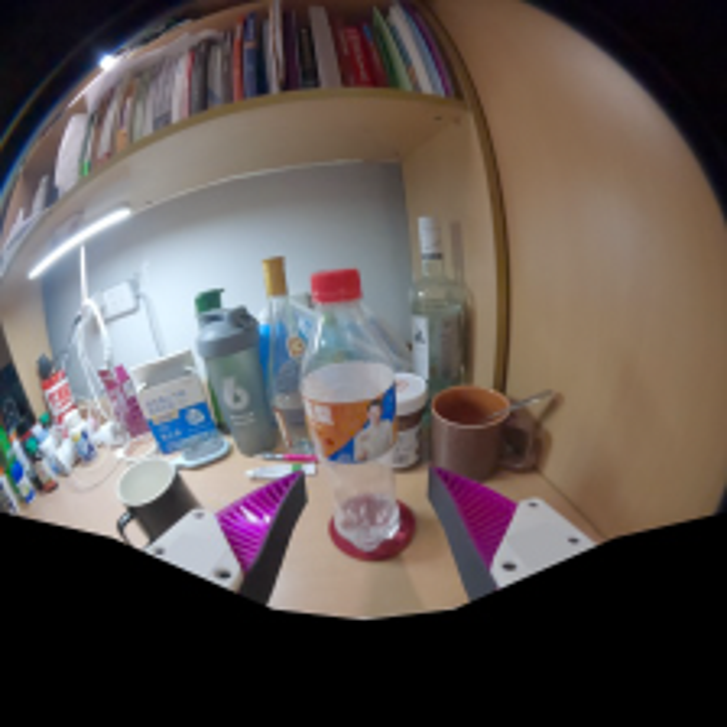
Measured from the camera, the round dark-red coaster at (x=371, y=550) is 0.241 meters away.
The dark mug at (x=150, y=494) is at a depth of 0.196 meters.
In camera coordinates, the green-capped jar at (x=235, y=384) has a depth of 0.359 meters.
The z-distance from the camera to the wooden desk at (x=358, y=576) is 0.216 meters.
